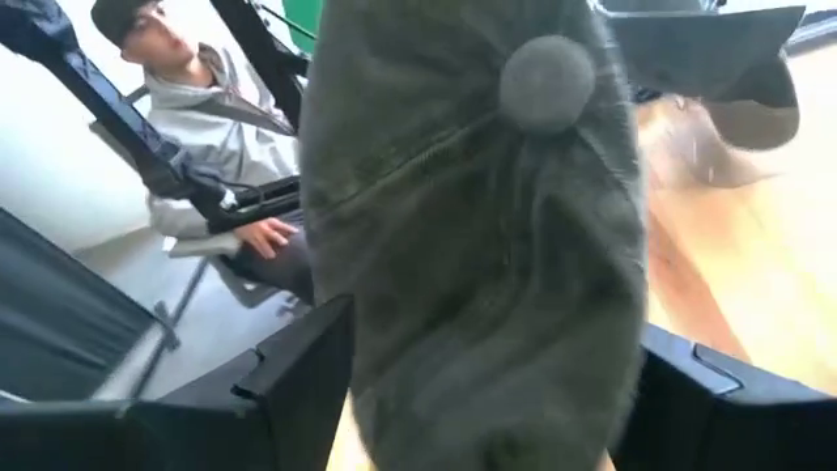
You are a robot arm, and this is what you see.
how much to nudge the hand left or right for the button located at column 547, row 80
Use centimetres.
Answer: Should be 1.5 centimetres to the right.
